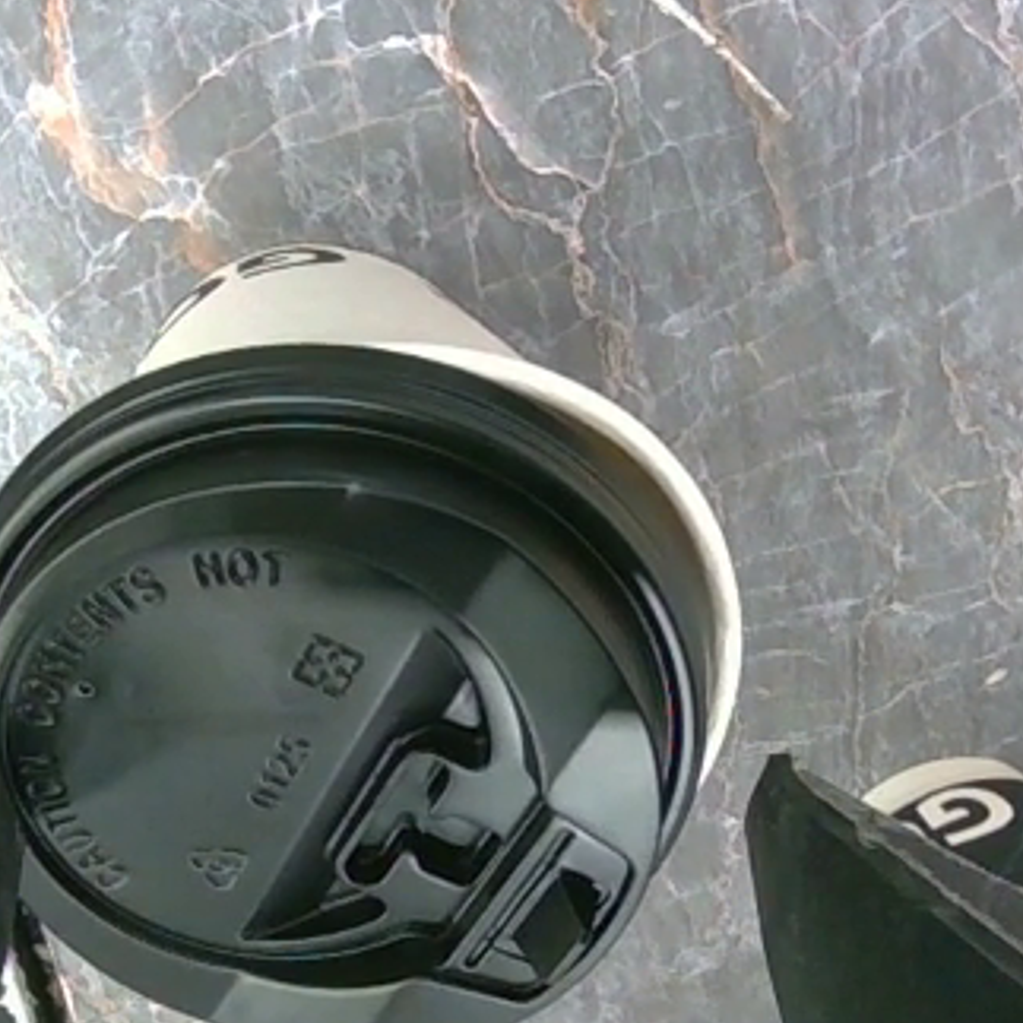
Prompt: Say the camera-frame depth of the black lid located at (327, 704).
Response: Somewhere near 14.6 centimetres.

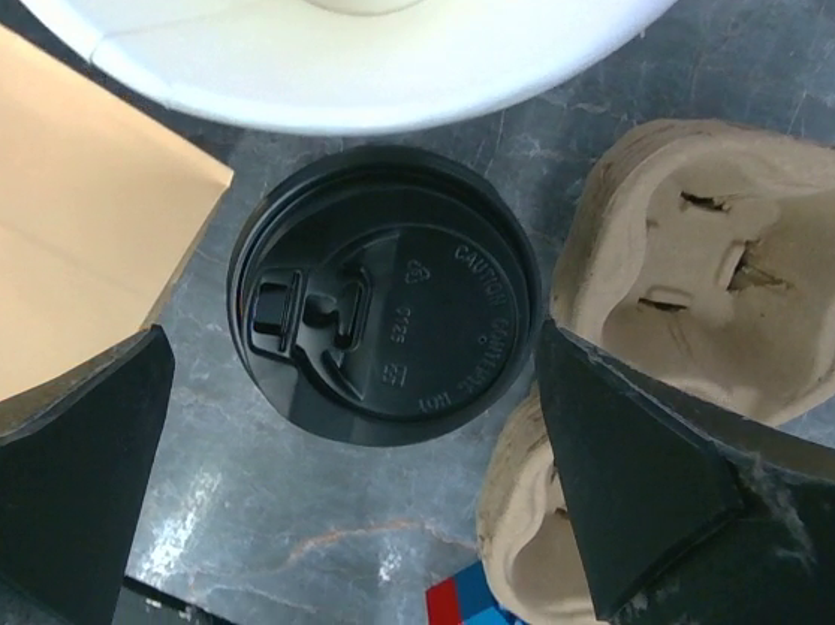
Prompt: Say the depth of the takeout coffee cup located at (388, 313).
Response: Somewhere near 17.6 centimetres.

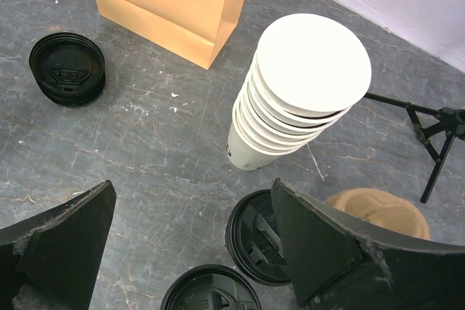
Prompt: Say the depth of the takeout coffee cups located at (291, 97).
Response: Somewhere near 19.9 centimetres.

